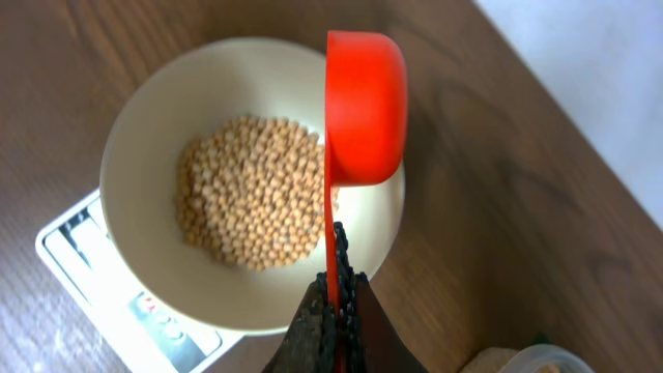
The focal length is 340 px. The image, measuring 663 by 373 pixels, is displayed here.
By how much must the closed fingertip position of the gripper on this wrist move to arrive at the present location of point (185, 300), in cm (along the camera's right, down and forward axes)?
(-7.7, 2.8, 8.5)

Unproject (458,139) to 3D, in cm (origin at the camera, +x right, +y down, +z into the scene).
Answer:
(13.0, -4.5, 33.5)

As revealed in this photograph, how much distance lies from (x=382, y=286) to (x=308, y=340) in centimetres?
24.2

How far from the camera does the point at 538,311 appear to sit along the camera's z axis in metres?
0.324

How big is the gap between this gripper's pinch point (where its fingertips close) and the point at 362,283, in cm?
1.9

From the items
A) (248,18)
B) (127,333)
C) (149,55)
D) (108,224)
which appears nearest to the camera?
(108,224)

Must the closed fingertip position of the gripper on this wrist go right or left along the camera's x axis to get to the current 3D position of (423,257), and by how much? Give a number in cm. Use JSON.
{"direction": "right", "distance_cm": 8.7}

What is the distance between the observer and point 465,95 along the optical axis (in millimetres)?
345

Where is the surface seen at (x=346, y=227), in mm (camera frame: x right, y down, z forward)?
(13, 31, 248)

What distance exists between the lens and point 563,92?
0.355m

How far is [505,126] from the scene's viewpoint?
1.145 feet

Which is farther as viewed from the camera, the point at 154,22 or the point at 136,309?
the point at 154,22

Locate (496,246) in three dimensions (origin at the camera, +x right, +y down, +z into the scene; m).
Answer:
(0.164, 0.060, 0.326)

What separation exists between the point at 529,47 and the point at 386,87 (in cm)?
33.1

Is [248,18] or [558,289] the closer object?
[248,18]

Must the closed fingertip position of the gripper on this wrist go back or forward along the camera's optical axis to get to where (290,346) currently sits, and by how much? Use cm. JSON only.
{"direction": "back", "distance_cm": 2.9}

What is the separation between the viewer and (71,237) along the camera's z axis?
0.789 ft

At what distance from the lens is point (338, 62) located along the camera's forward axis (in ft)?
0.361

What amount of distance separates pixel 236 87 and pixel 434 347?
0.894ft

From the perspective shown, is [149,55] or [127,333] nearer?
[127,333]

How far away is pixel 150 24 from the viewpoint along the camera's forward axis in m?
0.292

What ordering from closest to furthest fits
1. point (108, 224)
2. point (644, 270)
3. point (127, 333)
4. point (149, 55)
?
1. point (108, 224)
2. point (127, 333)
3. point (149, 55)
4. point (644, 270)

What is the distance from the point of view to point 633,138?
33.0cm

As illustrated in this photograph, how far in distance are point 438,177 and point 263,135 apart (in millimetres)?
174

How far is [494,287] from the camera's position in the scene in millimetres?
319

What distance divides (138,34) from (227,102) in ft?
0.416

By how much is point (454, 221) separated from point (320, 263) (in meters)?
0.151
